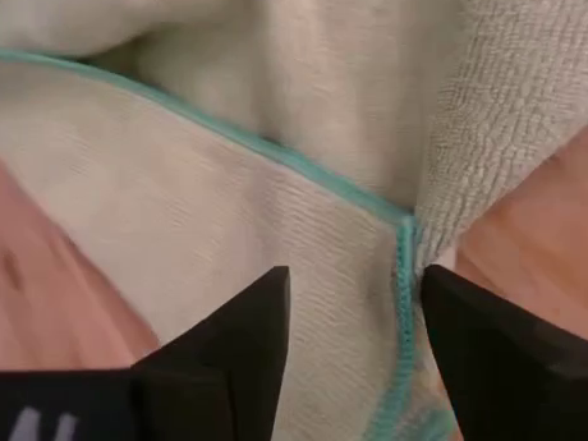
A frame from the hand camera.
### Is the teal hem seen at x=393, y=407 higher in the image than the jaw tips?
no

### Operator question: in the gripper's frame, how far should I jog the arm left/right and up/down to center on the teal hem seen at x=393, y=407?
right 1.5 cm, down 5.9 cm

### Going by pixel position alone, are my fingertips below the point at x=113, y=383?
no

